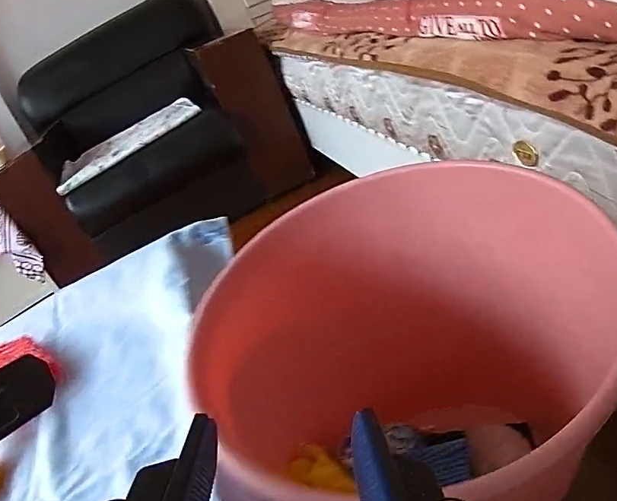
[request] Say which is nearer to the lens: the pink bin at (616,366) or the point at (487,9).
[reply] the pink bin at (616,366)
